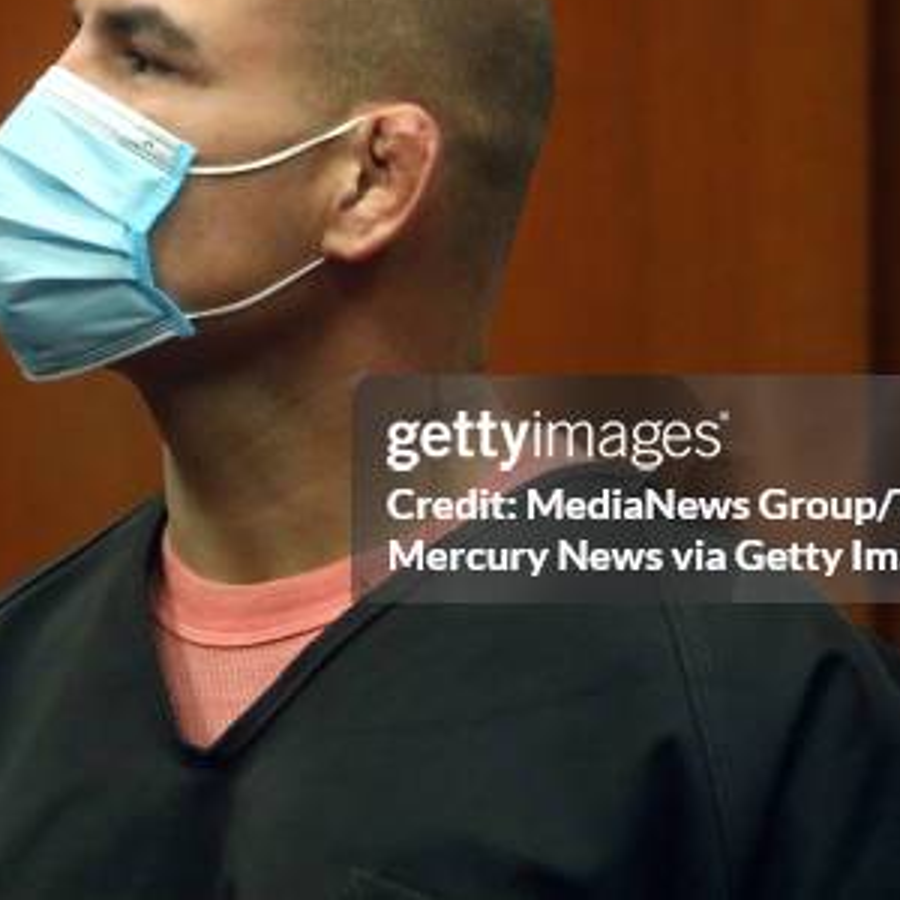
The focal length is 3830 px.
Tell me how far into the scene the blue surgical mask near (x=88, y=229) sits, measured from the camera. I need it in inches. The depth is 64.1 inches.
